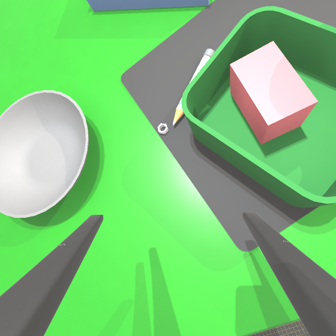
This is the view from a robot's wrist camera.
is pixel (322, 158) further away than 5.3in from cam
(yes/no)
yes
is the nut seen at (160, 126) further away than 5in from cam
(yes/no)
yes
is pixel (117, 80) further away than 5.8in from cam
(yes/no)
yes
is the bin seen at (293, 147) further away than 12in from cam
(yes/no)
no
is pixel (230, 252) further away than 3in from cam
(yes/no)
yes
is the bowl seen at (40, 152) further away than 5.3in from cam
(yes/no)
yes
